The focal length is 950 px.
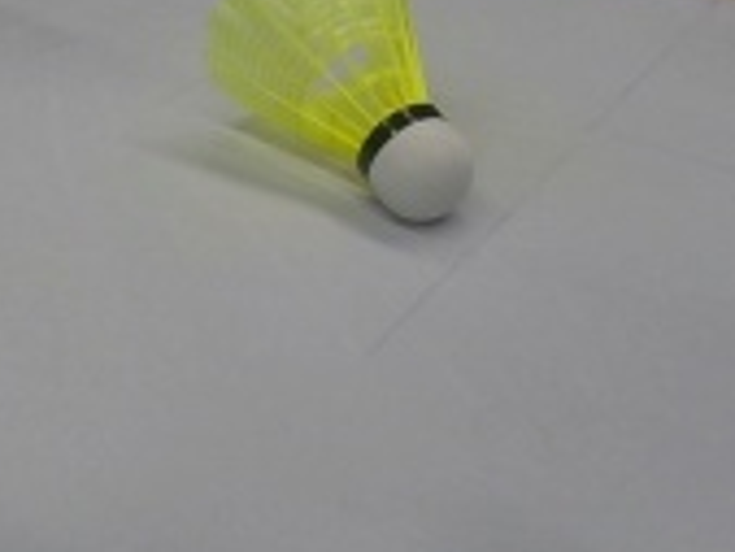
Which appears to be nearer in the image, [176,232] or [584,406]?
[584,406]

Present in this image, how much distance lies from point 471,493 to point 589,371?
1.86 inches

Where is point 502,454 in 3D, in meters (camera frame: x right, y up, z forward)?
(0.026, -0.035, 0.188)

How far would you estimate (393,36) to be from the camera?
10.08 inches

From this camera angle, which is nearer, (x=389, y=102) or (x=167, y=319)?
(x=167, y=319)

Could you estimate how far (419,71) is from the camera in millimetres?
258

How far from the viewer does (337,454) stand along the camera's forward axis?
0.18 metres

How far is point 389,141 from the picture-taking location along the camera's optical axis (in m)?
0.24

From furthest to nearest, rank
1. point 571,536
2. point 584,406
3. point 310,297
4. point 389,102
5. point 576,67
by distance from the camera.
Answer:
point 576,67
point 389,102
point 310,297
point 584,406
point 571,536

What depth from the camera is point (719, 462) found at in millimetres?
191

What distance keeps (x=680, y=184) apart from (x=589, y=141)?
32 millimetres

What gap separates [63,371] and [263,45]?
0.11m

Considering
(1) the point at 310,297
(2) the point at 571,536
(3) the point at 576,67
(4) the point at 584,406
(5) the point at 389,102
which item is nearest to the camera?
(2) the point at 571,536

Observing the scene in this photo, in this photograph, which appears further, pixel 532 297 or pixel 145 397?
pixel 532 297

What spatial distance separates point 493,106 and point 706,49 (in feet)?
0.34

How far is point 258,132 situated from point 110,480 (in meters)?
0.14

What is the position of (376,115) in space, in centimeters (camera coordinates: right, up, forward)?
(0.2, 4.1, 24.7)

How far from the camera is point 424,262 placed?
0.24m

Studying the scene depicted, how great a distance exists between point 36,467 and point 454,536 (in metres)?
0.08

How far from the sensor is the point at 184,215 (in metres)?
0.25

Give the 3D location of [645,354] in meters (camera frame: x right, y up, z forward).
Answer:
(0.062, -0.018, 0.217)

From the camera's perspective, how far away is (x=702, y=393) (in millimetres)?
208

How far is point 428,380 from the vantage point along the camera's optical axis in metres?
0.20
